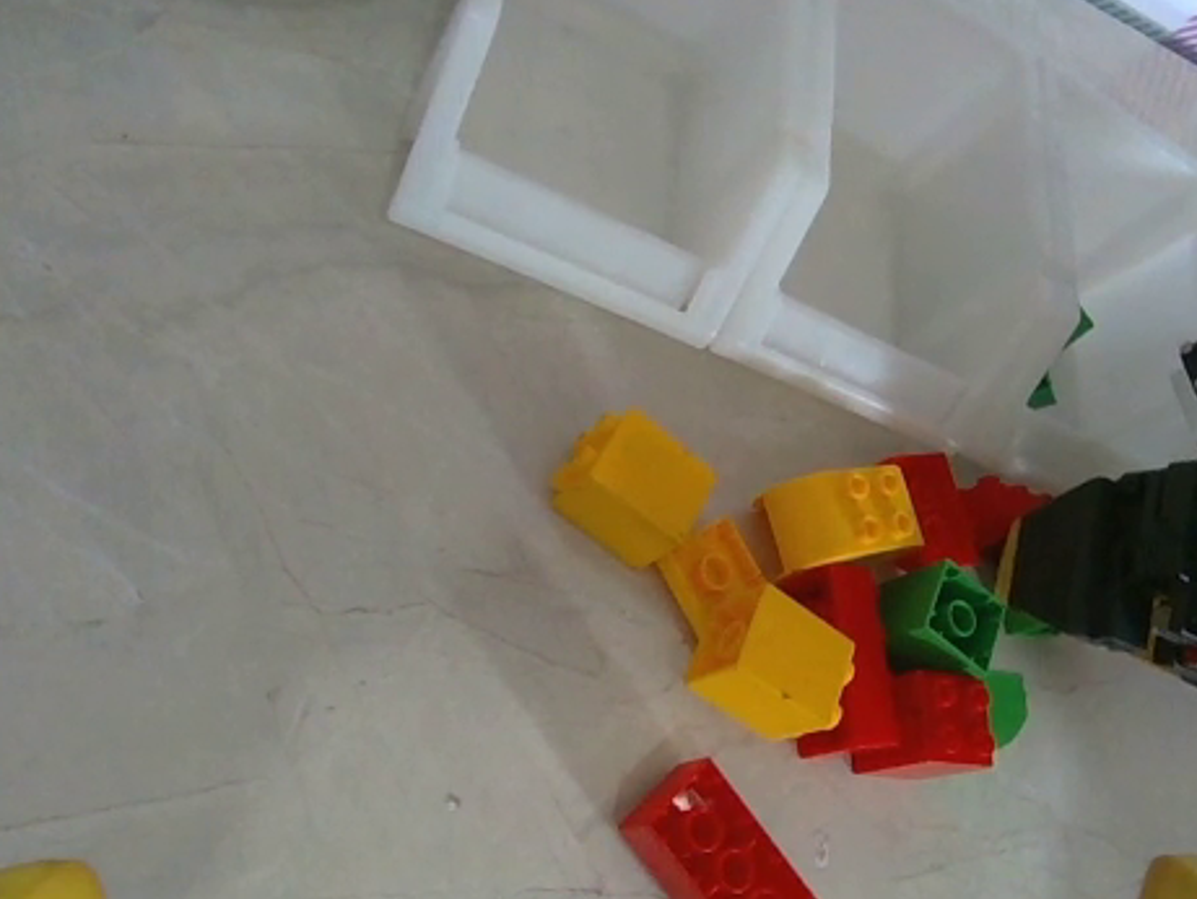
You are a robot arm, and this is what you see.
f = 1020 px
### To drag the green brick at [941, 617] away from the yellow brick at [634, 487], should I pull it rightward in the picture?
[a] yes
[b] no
a

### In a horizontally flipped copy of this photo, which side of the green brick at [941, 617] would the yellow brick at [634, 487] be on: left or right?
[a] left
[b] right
b

